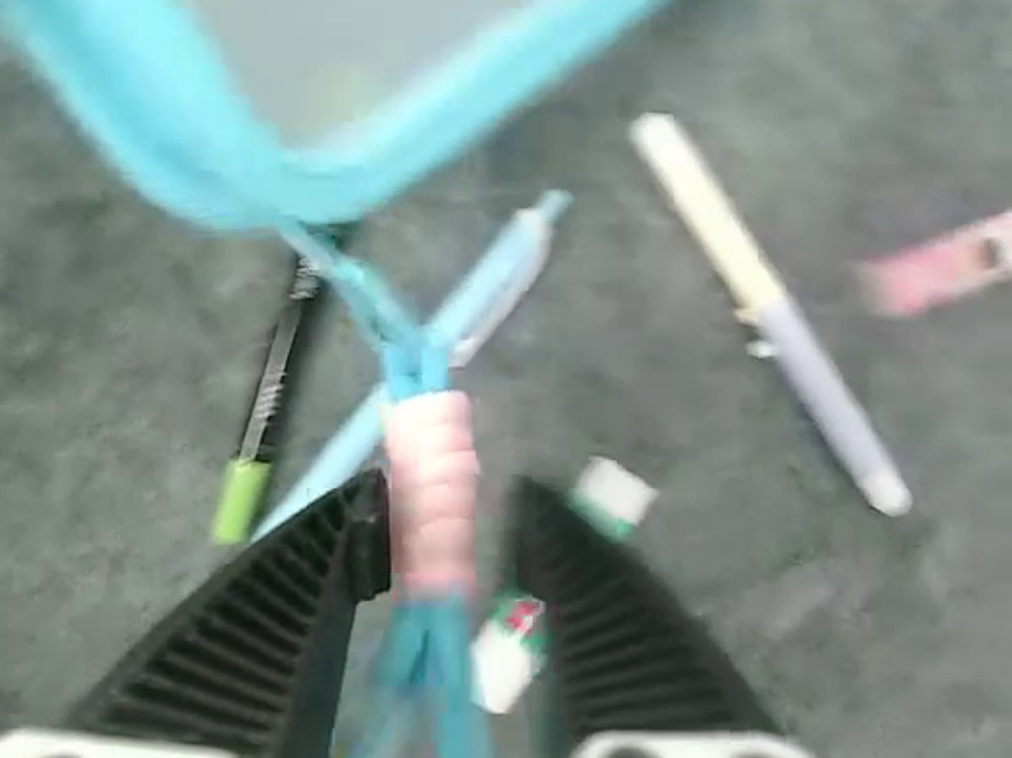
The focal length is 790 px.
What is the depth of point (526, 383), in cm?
24.0
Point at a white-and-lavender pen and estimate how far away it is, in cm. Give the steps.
Position in the image: (764, 304)
Opposite edges: (640, 116), (894, 515)
Size in pixels = √((894 - 640)² + (515 - 116)²) = 473 px
Actual size ≈ 14.7 cm
Depth = focal length · actual size / size in pixels = 790 · 14.7 / 473 = 24.6 cm
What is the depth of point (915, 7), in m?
0.238
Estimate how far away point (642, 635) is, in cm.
9.3
